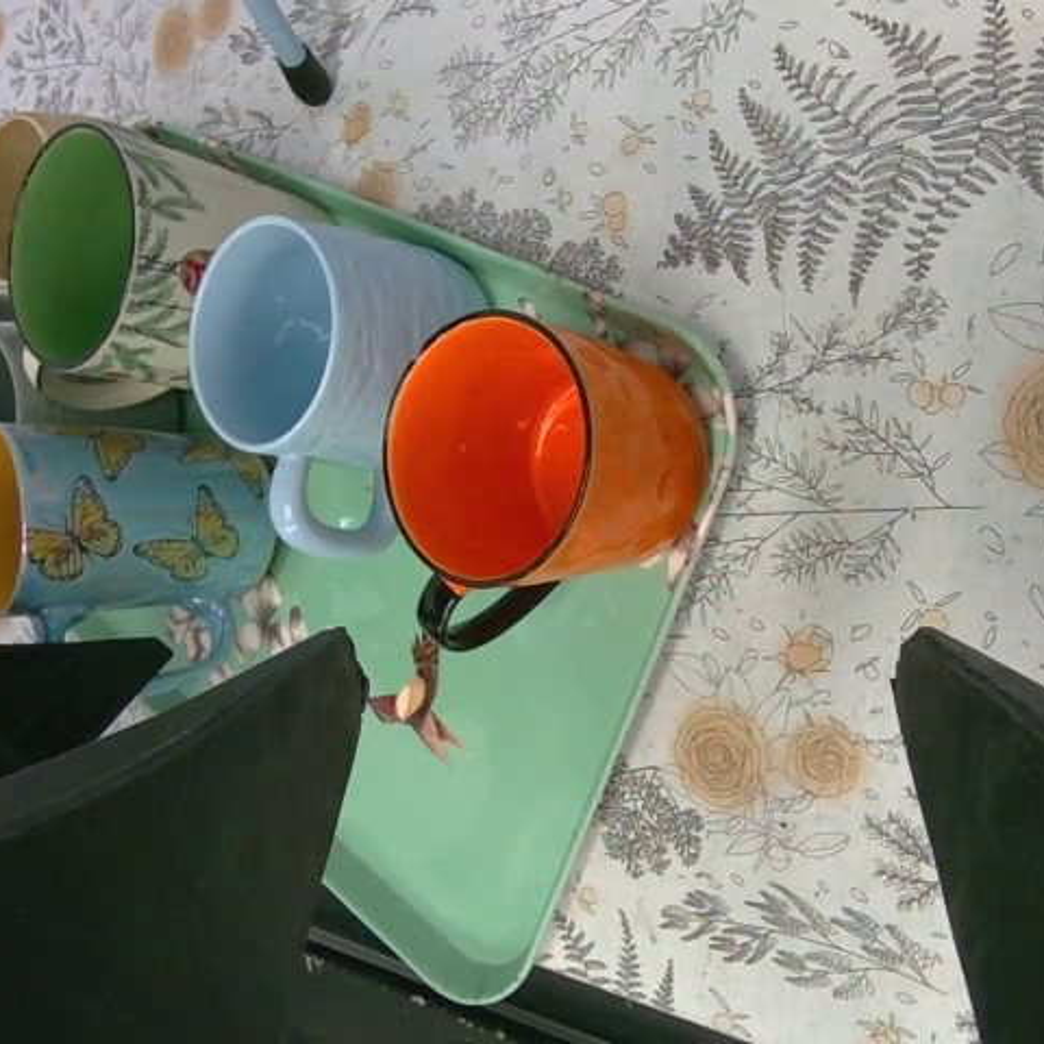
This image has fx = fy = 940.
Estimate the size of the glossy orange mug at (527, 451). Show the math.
Physical span ≈ 10.9 cm
Endpoints: (396, 521), (669, 376)
Apparent span = √((669 − 396)² + (521 − 376)²) = 309 px
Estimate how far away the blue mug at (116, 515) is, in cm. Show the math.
Physical span ≈ 9.1 cm
Endpoints: (75, 624), (149, 431)
Apparent span = √((149 − 75)² + (624 − 431)²) = 207 px
Depth = focal length × physical span / apparent span = 940 × 9.1 / 207 = 41.3 cm
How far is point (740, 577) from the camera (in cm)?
35.4
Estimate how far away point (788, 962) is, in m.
0.346
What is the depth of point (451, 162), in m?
0.427
